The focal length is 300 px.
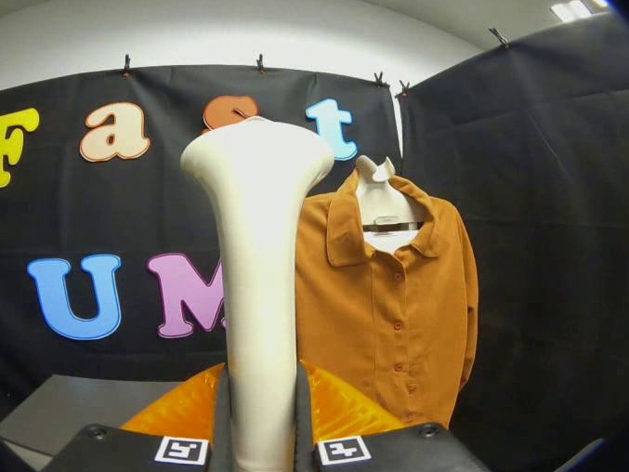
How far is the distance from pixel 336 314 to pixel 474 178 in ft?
2.766

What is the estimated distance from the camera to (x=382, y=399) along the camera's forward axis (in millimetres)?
464

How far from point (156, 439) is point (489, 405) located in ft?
3.799

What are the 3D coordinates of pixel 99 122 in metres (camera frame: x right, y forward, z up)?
(-0.684, 0.747, 0.436)

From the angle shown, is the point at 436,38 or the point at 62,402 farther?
the point at 436,38

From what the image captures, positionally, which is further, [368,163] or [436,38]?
[436,38]

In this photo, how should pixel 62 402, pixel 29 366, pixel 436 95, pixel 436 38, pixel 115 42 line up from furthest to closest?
pixel 436 38 → pixel 436 95 → pixel 115 42 → pixel 29 366 → pixel 62 402

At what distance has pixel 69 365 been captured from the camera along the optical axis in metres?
0.667

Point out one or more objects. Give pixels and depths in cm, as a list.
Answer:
- rust-orange button shirt (399, 305): 49.8 cm
- cream garment steamer (260, 277): 12.6 cm
- grey table (65, 412): 31.5 cm

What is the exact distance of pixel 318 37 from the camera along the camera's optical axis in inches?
45.30

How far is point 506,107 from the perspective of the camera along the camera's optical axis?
771 millimetres

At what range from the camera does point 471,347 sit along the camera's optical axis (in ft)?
1.885

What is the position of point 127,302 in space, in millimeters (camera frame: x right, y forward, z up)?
(-566, 790, -241)

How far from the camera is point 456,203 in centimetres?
107.5

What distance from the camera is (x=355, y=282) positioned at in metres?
0.476

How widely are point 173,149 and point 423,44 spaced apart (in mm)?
1731

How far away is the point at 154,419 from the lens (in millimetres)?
74

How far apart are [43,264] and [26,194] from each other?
0.268m
